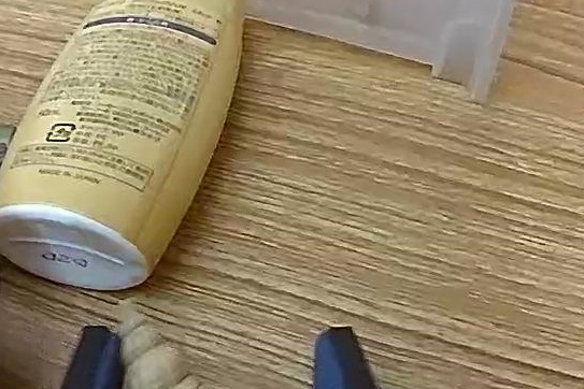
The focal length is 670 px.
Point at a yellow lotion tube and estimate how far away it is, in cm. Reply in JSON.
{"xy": [112, 147], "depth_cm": 13.7}
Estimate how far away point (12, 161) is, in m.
0.137
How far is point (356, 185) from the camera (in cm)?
16.1
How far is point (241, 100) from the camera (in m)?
0.184
